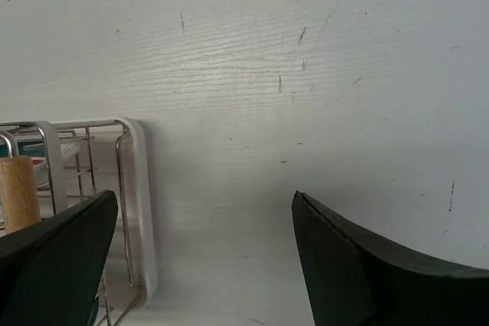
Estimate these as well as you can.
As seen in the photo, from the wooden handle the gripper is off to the right.
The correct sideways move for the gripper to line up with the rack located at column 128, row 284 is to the left.
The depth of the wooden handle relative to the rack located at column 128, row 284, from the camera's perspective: closer.
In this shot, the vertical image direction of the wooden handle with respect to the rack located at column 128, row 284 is up.
